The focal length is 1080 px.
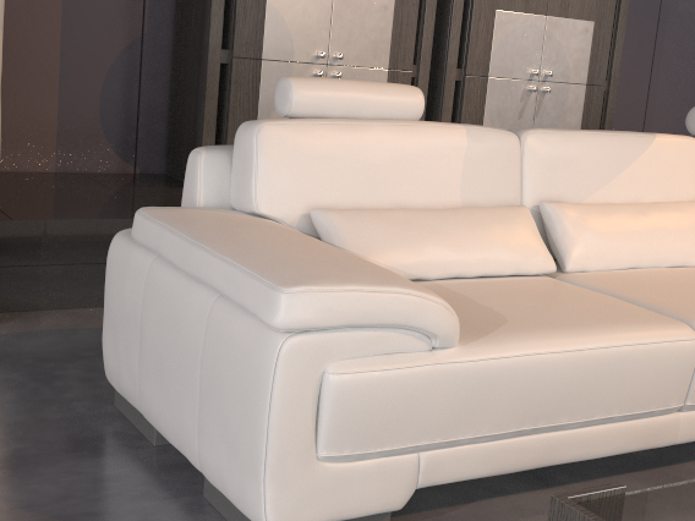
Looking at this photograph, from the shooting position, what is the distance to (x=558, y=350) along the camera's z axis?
2.24 meters

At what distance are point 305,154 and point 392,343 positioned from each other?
0.73 meters

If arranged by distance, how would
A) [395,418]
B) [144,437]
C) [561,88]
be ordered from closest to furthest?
[395,418] → [144,437] → [561,88]

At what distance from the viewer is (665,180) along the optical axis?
3244 mm

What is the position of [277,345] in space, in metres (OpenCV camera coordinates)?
(-0.13, 0.15, 1.94)

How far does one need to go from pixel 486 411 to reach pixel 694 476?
751 millimetres

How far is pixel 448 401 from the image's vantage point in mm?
2119

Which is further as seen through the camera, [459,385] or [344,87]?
[344,87]

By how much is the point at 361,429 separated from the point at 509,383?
345mm

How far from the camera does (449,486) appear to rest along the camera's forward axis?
245 centimetres

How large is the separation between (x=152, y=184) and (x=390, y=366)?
2589mm

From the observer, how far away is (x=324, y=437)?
201 centimetres

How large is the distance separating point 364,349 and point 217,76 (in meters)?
2.54

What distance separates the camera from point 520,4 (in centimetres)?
499

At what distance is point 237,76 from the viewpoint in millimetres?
4353

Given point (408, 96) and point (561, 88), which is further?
point (561, 88)

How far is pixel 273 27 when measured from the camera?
4381 mm

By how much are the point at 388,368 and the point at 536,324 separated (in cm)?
44

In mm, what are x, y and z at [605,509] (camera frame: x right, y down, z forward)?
(410, 396, 1727)

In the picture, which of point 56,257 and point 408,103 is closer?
point 408,103

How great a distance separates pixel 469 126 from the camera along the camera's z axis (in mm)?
2895

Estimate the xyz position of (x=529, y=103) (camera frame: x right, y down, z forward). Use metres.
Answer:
(0.87, -0.75, 5.14)

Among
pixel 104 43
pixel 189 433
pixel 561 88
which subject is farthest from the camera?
pixel 561 88
